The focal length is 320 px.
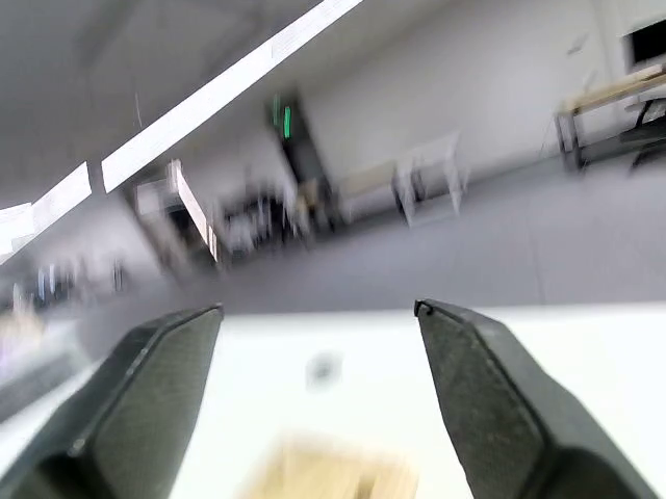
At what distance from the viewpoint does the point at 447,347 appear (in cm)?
7.9

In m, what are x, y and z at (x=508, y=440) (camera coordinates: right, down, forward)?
(0.033, 0.031, 0.058)

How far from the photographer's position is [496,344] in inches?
2.57

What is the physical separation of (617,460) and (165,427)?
82 mm

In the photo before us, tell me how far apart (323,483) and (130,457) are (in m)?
0.297

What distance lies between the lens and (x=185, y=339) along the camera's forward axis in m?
0.077

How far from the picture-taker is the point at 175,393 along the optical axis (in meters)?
0.071

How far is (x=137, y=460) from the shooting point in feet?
0.197

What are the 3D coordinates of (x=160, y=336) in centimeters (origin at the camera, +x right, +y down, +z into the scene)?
(-3.6, 1.4, 6.8)

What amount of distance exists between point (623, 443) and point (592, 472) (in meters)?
0.284

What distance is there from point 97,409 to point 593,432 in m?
0.083

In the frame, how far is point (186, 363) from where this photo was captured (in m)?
0.077

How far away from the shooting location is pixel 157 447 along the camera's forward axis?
0.065 meters

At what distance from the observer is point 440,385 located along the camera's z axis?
0.084 meters

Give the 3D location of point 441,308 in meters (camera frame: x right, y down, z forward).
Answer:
(0.030, 0.010, 0.085)

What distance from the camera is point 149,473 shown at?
6.3 cm
